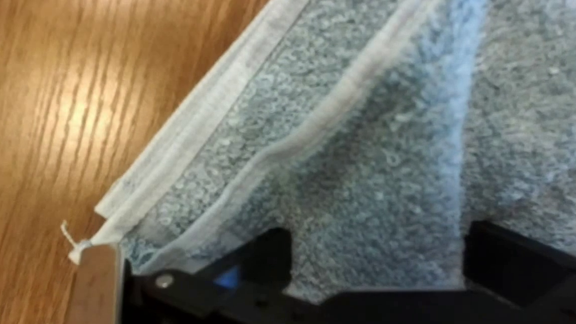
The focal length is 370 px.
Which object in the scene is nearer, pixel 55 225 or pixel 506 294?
pixel 506 294

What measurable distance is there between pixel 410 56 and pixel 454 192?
0.164ft

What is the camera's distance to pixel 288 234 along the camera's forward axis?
13.2 cm

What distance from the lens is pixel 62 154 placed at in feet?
0.46

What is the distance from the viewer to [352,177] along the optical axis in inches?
5.17

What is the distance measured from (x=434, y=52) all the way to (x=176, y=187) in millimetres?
100

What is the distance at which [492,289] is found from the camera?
0.405 ft

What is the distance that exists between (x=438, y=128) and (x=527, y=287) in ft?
0.18

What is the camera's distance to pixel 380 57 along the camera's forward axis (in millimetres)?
119

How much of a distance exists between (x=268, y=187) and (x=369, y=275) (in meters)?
0.05

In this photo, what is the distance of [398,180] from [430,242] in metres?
0.03

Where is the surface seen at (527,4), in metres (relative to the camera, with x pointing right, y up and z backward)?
(0.079, 0.052, -0.119)

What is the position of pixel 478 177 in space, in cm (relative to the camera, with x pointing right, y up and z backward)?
(6.8, -0.6, -12.9)

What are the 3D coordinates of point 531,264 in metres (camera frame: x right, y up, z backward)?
(0.074, -0.031, -0.109)

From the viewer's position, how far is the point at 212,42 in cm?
13.1

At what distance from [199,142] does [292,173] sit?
0.04 m

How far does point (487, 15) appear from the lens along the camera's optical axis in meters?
0.12

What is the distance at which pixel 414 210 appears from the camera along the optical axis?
4.99 inches

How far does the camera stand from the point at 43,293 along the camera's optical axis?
154 millimetres
